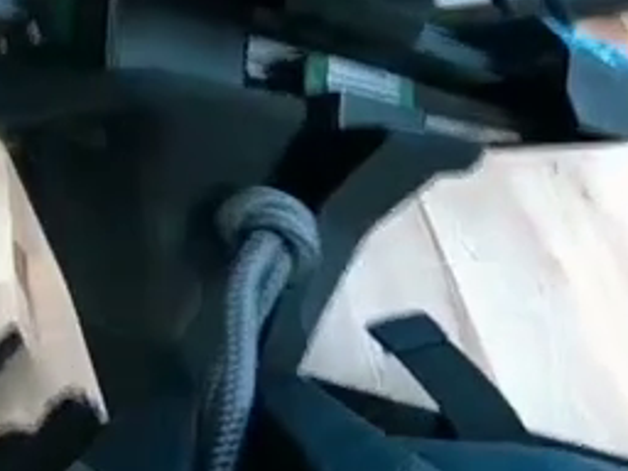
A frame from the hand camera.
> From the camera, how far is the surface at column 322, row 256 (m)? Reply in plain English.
Somewhere near 0.144 meters.
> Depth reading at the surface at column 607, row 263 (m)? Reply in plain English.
Looks like 0.347 meters.
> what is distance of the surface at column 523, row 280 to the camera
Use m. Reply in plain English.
Roughly 0.337 meters from the viewpoint.
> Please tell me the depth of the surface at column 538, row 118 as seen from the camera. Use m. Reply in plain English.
It's roughly 0.163 meters from the lens.
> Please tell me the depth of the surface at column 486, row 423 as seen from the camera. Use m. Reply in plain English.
It's roughly 0.285 meters from the lens.
